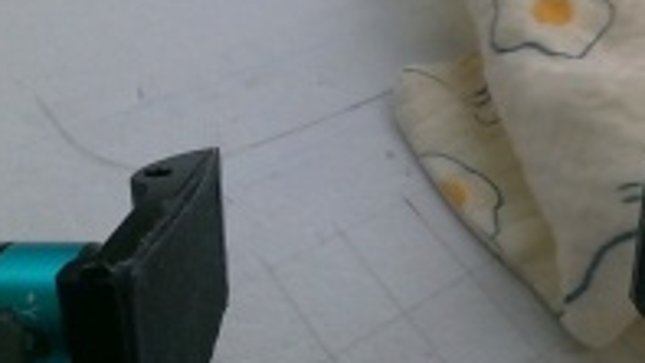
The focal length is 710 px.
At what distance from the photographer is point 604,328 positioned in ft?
0.483

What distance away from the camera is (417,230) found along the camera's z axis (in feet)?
0.557

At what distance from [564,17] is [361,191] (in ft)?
0.214

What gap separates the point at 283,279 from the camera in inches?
6.14

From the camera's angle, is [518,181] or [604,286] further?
[518,181]

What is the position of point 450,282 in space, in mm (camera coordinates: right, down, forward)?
(29, 23, 161)

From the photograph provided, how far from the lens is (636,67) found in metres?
0.158

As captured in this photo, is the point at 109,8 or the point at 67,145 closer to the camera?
the point at 67,145

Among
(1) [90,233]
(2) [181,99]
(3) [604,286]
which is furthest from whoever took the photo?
(2) [181,99]

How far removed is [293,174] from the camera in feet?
0.575

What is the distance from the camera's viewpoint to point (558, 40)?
165 mm

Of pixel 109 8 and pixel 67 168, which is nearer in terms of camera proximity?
pixel 67 168

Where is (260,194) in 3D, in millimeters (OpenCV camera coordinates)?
(-14, 3, 170)

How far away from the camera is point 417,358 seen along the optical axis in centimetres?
14.8

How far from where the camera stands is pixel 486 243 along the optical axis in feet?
0.554

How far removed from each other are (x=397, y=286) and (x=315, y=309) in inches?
0.78

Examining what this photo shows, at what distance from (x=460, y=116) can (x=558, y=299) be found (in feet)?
0.189

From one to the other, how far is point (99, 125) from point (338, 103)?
2.43 inches

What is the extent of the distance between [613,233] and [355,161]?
69 mm

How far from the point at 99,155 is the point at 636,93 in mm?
122

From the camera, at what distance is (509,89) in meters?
0.166

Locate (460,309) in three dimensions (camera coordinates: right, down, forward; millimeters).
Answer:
(31, 28, 157)

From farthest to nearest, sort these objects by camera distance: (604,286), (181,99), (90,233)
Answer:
1. (181,99)
2. (90,233)
3. (604,286)
